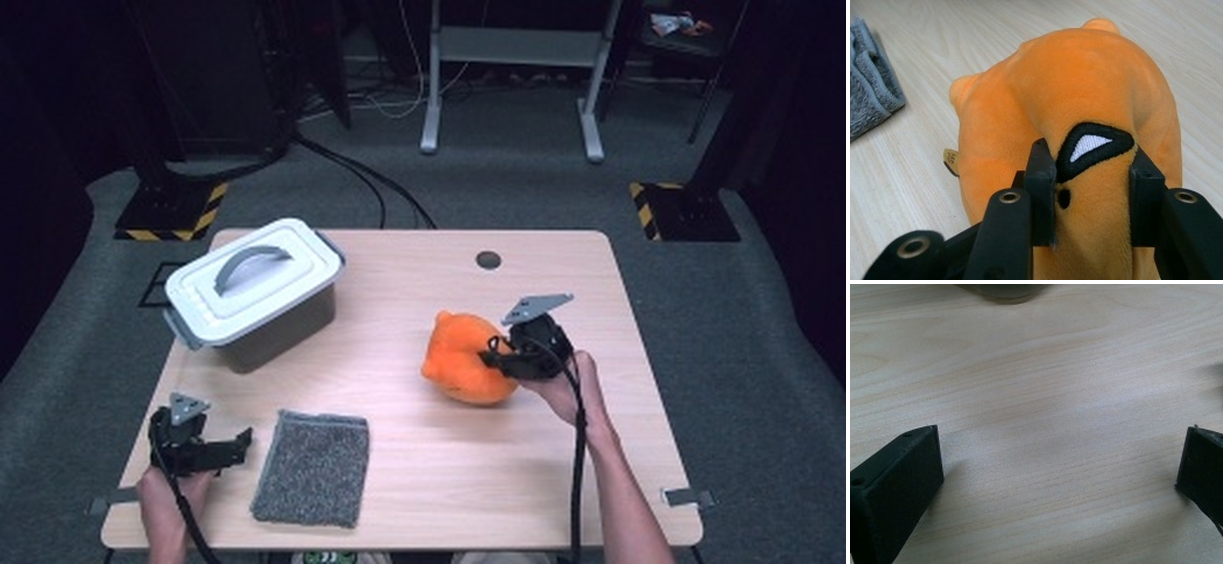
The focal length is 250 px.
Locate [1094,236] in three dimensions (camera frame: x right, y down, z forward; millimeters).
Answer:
(17, 29, 75)

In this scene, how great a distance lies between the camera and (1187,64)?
261 mm

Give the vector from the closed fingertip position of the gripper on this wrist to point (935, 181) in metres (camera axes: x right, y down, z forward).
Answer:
(-0.103, 0.028, 0.109)

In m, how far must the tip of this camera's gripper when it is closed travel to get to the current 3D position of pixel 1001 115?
0.04

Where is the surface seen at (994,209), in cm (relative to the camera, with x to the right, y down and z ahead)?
(-1.0, 1.8, 6.7)

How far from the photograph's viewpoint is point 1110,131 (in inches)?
3.17

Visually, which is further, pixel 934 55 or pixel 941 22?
pixel 941 22

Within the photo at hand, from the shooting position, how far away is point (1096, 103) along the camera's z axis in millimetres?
84

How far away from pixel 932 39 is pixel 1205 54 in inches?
12.39

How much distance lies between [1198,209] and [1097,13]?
0.31 m

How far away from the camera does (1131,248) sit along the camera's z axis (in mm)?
76

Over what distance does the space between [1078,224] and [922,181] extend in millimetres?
180

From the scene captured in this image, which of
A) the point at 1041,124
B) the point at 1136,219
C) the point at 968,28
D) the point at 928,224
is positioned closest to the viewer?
the point at 1136,219

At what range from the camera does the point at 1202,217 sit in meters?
0.06

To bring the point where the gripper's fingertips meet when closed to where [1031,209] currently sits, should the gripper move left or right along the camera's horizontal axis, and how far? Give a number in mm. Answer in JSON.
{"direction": "left", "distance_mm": 21}

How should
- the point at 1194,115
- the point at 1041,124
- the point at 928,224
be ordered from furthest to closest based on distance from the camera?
the point at 1194,115
the point at 928,224
the point at 1041,124

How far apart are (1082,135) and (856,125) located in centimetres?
23.5

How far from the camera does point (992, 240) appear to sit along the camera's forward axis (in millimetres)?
56

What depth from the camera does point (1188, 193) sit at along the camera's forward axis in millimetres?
68

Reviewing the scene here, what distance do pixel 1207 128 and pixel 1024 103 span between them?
0.20 meters

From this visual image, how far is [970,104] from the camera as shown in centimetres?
14.5

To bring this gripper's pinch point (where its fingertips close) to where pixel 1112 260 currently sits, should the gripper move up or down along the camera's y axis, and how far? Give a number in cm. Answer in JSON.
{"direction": "down", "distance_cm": 3.0}

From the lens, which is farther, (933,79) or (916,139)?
(933,79)

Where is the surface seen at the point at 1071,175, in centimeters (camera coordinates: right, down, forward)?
(1.1, 1.1, 7.9)

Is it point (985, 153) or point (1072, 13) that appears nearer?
point (985, 153)

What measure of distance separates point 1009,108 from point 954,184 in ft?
0.40

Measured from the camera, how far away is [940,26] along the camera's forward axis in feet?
1.04
